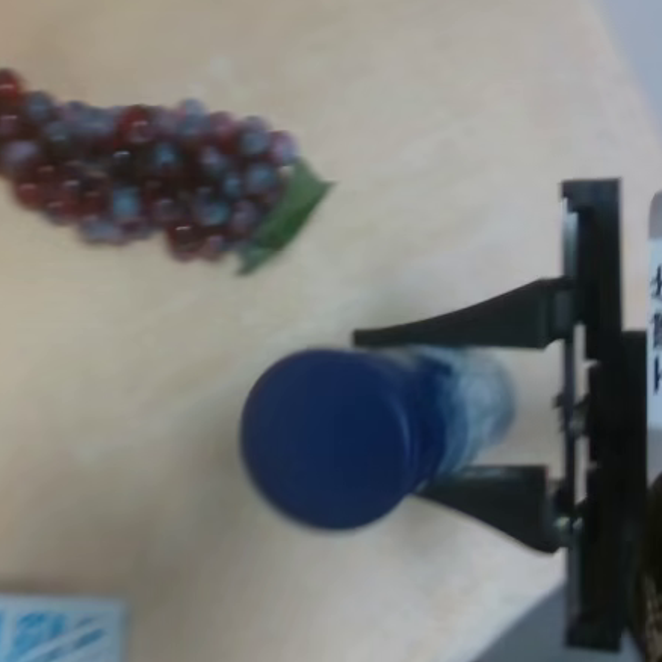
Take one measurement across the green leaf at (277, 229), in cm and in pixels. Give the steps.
True span: about 6.6 cm
Edges: (247, 274), (314, 174)
Apparent span = sqrt((314 - 247)^2 + (274 - 174)^2) = 120 px
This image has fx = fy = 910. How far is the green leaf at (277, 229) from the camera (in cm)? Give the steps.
Depth = focal length * true span / apparent span = 910 * 6.6 / 120 = 50.0 cm
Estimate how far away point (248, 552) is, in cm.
48.7
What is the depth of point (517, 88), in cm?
68.7
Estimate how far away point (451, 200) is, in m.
0.622
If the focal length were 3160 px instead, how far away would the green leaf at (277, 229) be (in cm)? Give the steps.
Depth = focal length * true span / apparent span = 3160 * 6.6 / 120 = 173.8 cm
